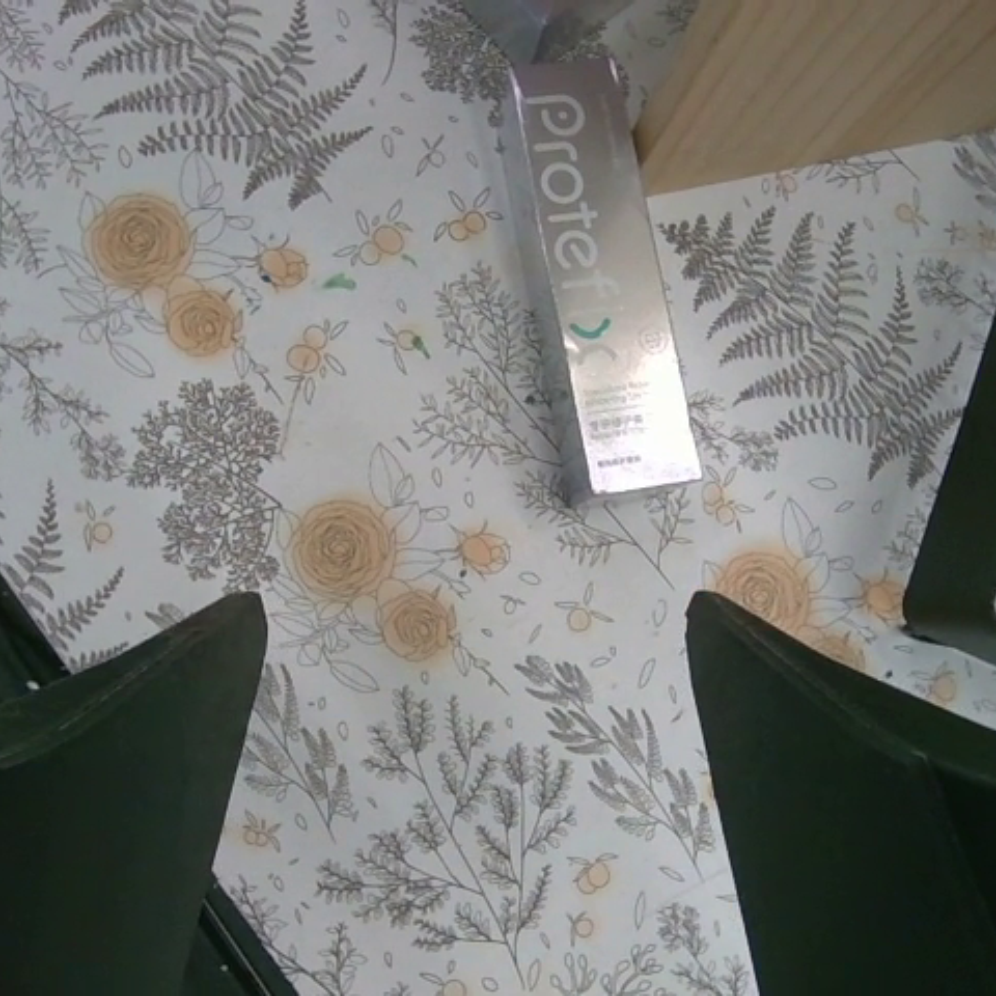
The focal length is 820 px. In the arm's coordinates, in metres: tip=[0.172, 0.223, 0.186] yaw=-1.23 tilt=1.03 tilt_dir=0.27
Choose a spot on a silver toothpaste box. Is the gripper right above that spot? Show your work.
Silver toothpaste box: at (573, 181)
Where the gripper would land: (430, 621)
Offset right in the image ≈ 0.050 m
Offset up in the image ≈ 0.164 m
Image right, in the arm's axes = (cos(yaw), sin(yaw)) = (cos(-1.23), sin(-1.23)) = (0.334, -0.942)
Image up, in the arm's axes = (-sin(yaw), cos(yaw)) = (0.942, 0.334)
Move = offset right × image right + offset up × image up = 0.050 × (0.334, -0.942) + 0.164 × (0.942, 0.334) = (0.171, 0.008) m
Target = tip + move = (0.172, 0.223) + (0.171, 0.008) = (0.343, 0.231) m
Length of the move = √(0.171² + 0.008²) = 0.171 m
Lined up (within 0.02 m)? 0.171 ≥ 0.02, so no
